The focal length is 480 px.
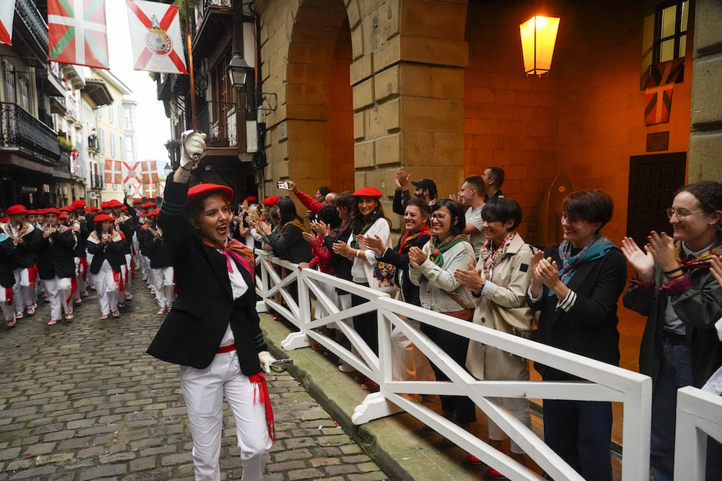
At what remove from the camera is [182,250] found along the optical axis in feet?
8.84

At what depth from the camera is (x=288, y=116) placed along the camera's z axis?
10.7 metres

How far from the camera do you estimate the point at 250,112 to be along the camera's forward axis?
1287 centimetres

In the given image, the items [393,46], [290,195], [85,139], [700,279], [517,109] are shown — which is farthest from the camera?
[85,139]

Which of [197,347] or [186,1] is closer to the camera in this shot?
[197,347]

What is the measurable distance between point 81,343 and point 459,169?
6430mm

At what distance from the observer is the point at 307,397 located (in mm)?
5129

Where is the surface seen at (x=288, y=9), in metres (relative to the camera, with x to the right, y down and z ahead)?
(-1.55, -4.90, 10.17)

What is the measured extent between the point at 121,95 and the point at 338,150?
56.7 meters

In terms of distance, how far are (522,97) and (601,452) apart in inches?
313

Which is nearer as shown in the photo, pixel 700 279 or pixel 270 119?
pixel 700 279

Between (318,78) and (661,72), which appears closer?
(661,72)

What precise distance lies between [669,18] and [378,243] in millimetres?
6007

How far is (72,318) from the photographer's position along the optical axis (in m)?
9.16

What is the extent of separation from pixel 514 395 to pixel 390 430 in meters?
1.54

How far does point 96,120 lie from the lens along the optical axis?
150 feet

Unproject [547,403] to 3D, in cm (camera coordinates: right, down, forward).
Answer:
(116, 101, 298)

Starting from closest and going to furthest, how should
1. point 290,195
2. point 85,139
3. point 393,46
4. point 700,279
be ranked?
1. point 700,279
2. point 393,46
3. point 290,195
4. point 85,139

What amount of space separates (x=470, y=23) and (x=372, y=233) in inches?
226

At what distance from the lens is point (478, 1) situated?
8.70 metres

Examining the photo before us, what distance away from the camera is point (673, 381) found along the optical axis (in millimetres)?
2508

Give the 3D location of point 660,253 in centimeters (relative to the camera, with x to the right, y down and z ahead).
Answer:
(145, 6, 232)

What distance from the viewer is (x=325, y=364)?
5.67 m
